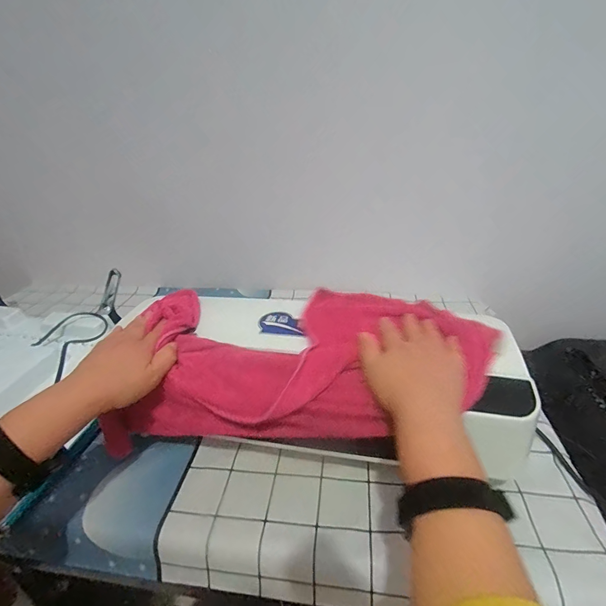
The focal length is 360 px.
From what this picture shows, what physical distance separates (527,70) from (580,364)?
0.683m

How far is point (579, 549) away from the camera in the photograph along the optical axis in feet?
1.170

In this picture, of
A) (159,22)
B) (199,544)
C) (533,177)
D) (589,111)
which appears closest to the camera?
(199,544)

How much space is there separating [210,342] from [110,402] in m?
0.125

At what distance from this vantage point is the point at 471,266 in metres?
1.188

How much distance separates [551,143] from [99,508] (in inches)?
49.59

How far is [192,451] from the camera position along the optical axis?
1.603ft

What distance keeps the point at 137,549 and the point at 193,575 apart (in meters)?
0.072

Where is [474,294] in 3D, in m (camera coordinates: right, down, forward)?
(0.583, -0.028, 1.218)

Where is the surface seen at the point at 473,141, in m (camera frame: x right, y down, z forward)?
(0.460, -0.435, 0.964)

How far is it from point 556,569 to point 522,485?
0.085 m

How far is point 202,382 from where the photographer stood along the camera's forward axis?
0.408 meters

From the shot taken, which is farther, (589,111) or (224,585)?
(589,111)

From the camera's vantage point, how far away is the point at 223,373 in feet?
1.326

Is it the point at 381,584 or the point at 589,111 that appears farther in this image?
the point at 589,111

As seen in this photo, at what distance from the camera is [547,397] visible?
0.673m

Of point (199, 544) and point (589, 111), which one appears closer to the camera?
point (199, 544)

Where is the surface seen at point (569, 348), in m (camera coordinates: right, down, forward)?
(0.543, 0.093, 0.729)

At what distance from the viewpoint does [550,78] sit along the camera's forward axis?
2.746ft

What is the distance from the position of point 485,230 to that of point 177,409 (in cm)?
111.0

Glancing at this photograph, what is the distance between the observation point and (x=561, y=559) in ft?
1.156

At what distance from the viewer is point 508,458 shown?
0.378m

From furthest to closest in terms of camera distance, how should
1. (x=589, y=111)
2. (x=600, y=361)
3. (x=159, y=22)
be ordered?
1. (x=589, y=111)
2. (x=600, y=361)
3. (x=159, y=22)
